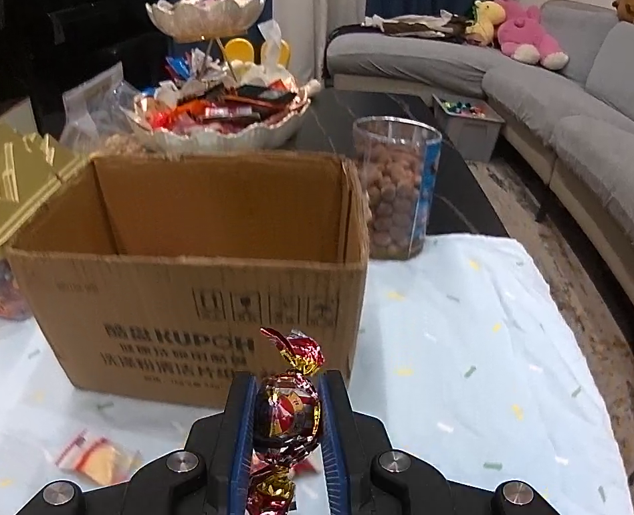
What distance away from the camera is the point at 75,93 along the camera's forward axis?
1.670 feet

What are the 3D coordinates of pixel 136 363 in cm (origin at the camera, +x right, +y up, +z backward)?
(-13.0, -7.6, -27.1)

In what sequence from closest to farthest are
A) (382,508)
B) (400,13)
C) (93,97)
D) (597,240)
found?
(382,508) < (93,97) < (597,240) < (400,13)

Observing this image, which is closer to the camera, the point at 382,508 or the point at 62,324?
the point at 382,508

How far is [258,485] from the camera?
0.103 m

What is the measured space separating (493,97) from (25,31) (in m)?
2.059

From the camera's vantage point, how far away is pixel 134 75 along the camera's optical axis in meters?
1.948

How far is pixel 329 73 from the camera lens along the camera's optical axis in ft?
6.158

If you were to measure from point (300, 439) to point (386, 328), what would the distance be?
0.289 meters

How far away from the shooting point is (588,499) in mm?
233

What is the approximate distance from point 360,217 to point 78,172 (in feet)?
0.793

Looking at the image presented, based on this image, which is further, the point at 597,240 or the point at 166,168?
the point at 597,240

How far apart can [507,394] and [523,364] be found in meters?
0.043

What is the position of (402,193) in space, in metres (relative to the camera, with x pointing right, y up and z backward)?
(0.091, 0.067, -0.425)

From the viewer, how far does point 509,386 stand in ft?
1.078

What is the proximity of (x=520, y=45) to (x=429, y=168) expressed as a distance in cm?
207.5

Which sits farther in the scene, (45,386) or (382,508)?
(45,386)

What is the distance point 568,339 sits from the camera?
1.223 feet

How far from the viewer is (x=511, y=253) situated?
48.3cm

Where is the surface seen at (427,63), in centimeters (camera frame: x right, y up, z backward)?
(52.6, 90.4, -173.5)

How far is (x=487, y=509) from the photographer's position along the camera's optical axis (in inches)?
2.64

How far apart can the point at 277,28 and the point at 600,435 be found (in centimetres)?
88.1

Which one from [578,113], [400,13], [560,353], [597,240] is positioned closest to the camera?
[560,353]
